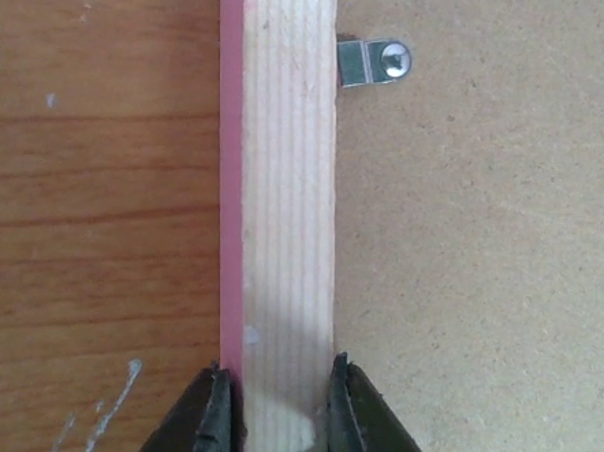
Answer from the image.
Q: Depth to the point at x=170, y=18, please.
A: Looks like 9.4cm.
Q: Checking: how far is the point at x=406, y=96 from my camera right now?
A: That's 10.4cm.
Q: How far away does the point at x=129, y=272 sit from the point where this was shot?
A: I'd say 9.5cm.
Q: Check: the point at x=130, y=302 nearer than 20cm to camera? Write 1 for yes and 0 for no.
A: 1
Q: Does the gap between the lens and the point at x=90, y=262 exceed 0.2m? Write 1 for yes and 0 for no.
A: 0
